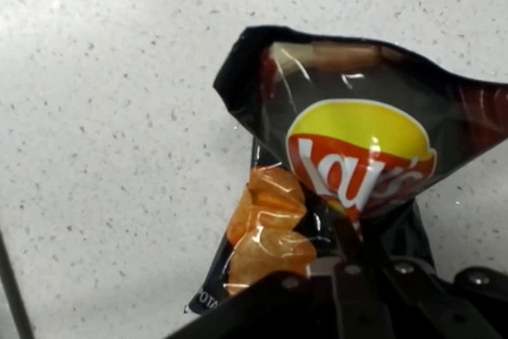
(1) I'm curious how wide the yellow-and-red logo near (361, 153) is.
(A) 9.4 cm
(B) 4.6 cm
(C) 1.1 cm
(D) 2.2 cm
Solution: (B) 4.6 cm
